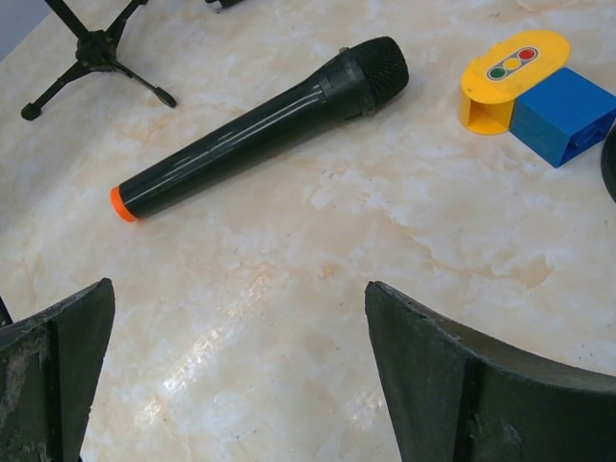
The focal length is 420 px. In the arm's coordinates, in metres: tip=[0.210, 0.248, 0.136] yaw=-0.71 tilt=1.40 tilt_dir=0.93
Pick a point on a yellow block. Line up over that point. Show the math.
Yellow block: at (529, 57)
Where the gripper would land: (319, 364)
Offset right in the picture: about 0.152 m
Offset up in the picture: about 0.159 m
Picture right, in the arm's axes = (cos(yaw), sin(yaw)) = (cos(-0.71), sin(-0.71)) = (0.758, -0.652)
Picture up, in the arm's axes = (-sin(yaw), cos(yaw)) = (0.652, 0.758)
Move = offset right * picture right + offset up * picture up = 0.152 * (0.758, -0.652) + 0.159 * (0.652, 0.758) = (0.219, 0.021) m
Goal = tip + move = (0.210, 0.248) + (0.219, 0.021) = (0.429, 0.269) m
Distance to move = sqrt(0.219^2 + 0.021^2) = 0.220 m
Lined up already (within 0.02 m)? 0.220 >= 0.02, so no
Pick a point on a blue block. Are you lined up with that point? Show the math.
Blue block: at (566, 111)
Where the gripper would land: (319, 364)
Offset right in the picture: about 0.157 m
Offset up in the picture: about 0.114 m
Picture right, in the arm's axes = (cos(yaw), sin(yaw)) = (cos(-0.71), sin(-0.71)) = (0.758, -0.652)
Picture up, in the arm's axes = (-sin(yaw), cos(yaw)) = (0.652, 0.758)
Move = offset right * picture right + offset up * picture up = 0.157 * (0.758, -0.652) + 0.114 * (0.652, 0.758) = (0.193, -0.016) m
Goal = tip + move = (0.210, 0.248) + (0.193, -0.016) = (0.403, 0.232) m
Distance to move = sqrt(0.193^2 + (-0.016)^2) = 0.194 m
Lined up (within 0.02 m)? 0.194 >= 0.02, so no
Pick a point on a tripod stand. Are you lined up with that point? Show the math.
Tripod stand: at (98, 42)
Where the gripper would land: (319, 364)
Offset right in the picture: about -0.189 m
Offset up in the picture: about 0.324 m
Picture right, in the arm's axes = (cos(yaw), sin(yaw)) = (cos(-0.71), sin(-0.71)) = (0.758, -0.652)
Picture up, in the arm's axes = (-sin(yaw), cos(yaw)) = (0.652, 0.758)
Move = offset right * picture right + offset up * picture up = -0.189 * (0.758, -0.652) + 0.324 * (0.652, 0.758) = (0.068, 0.369) m
Goal = tip + move = (0.210, 0.248) + (0.068, 0.369) = (0.278, 0.617) m
Distance to move = sqrt(0.068^2 + 0.369^2) = 0.375 m
Lined up (within 0.02 m)? 0.375 >= 0.02, so no
